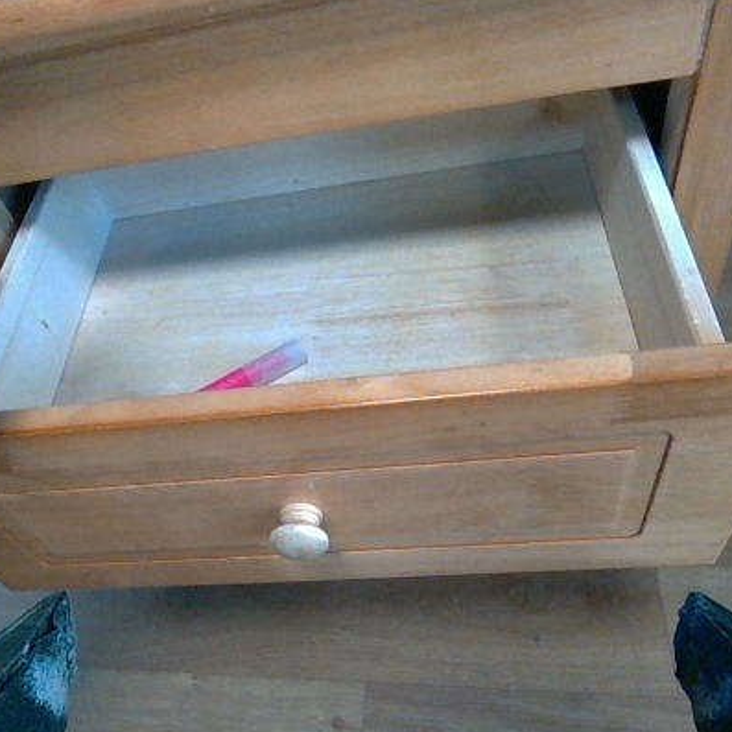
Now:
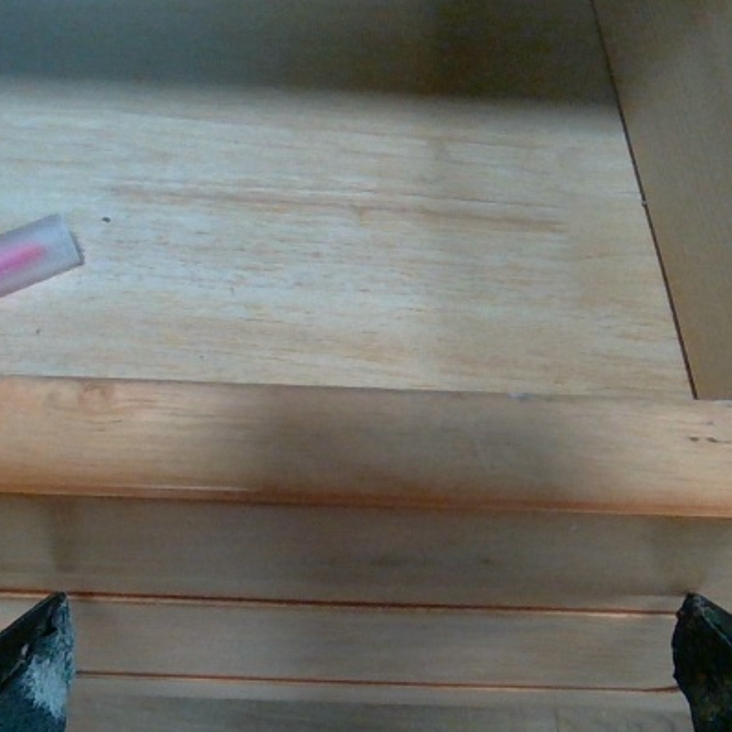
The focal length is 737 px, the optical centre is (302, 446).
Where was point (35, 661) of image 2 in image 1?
on the gripper
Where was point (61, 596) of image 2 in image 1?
on the gripper
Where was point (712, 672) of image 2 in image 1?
on the gripper
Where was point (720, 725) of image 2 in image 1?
on the gripper
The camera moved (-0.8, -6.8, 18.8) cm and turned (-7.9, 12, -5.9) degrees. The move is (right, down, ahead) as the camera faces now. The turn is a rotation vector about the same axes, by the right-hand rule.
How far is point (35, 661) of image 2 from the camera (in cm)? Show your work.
Match in image 1: it moves with the camera, so can't triangulate
Estimated depth ≈ 8.3 cm
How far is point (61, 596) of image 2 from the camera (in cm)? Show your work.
Match in image 1: it moves with the camera, so can't triangulate
Estimated depth ≈ 8.8 cm
